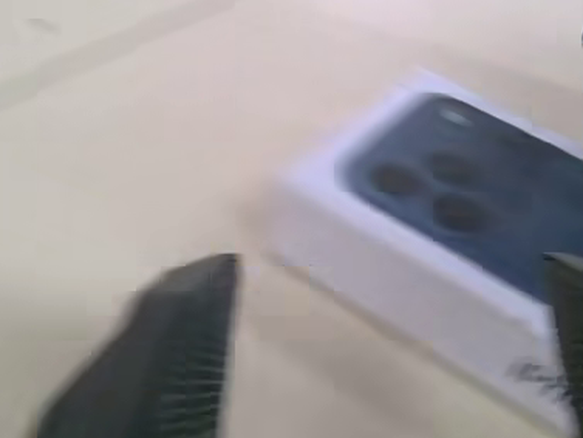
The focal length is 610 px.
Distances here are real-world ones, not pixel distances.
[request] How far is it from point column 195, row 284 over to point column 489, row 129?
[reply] 5.5 inches
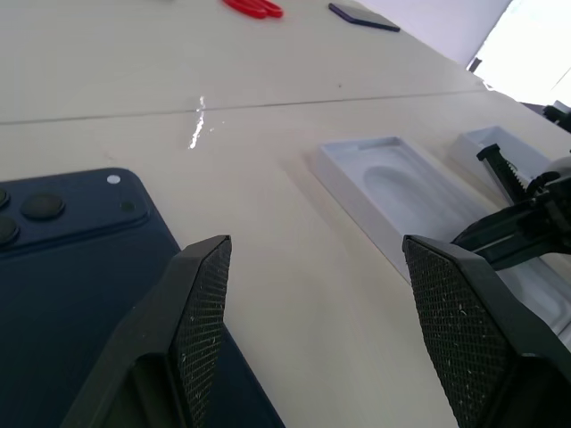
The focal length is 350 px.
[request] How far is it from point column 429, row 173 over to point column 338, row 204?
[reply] 4.1 inches
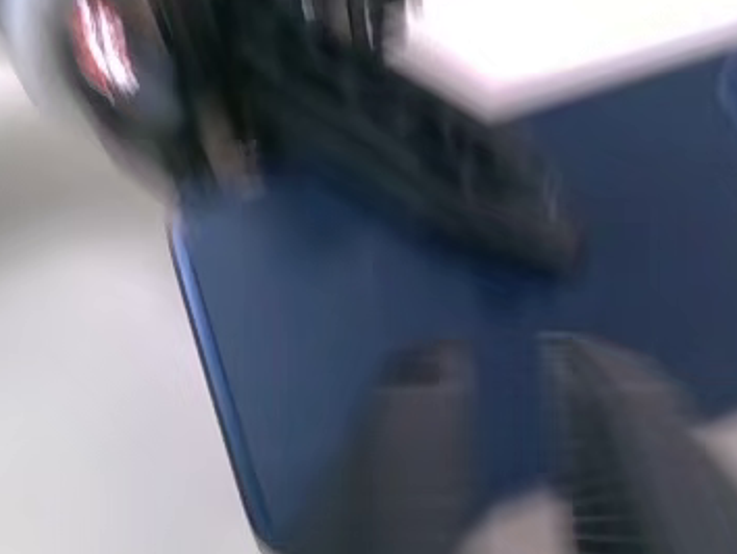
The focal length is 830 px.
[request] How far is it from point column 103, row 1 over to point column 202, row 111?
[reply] 1.0 inches
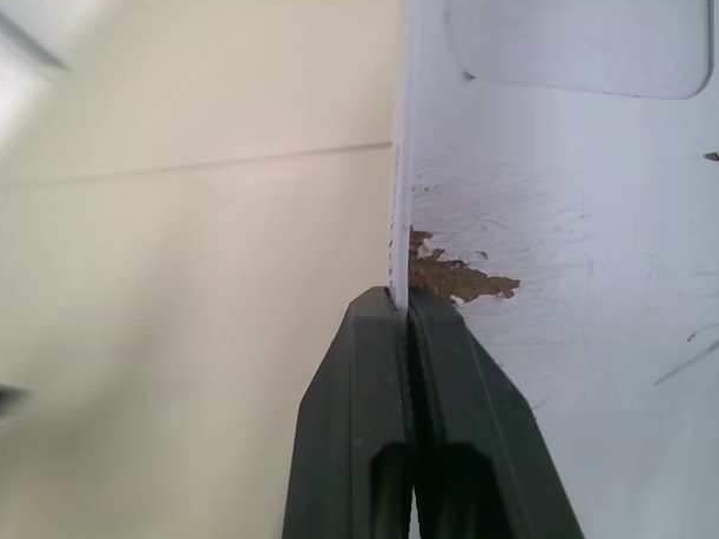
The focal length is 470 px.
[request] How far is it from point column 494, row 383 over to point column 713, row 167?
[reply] 4.7 inches
